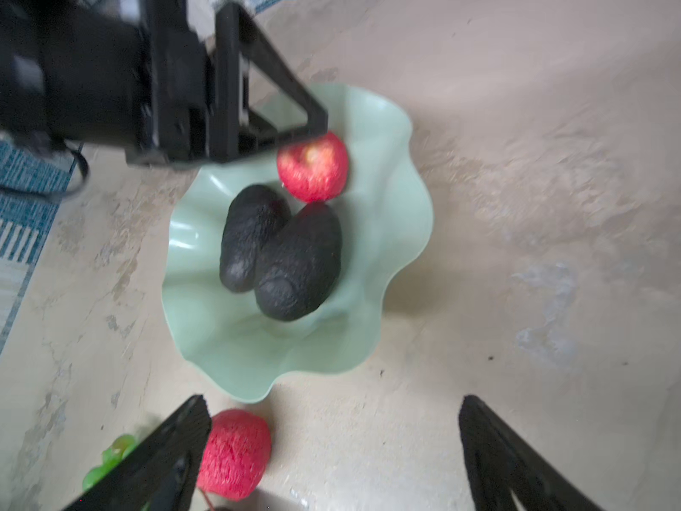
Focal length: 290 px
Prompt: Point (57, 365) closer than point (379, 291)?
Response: no

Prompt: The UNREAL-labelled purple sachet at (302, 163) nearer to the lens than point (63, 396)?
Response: This photo doesn't show any UNREAL-labelled purple sachet.

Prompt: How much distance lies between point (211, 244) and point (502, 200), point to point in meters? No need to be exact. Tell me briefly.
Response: Around 0.25 meters, point to point.

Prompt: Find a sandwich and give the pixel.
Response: I can't see the sandwich here.

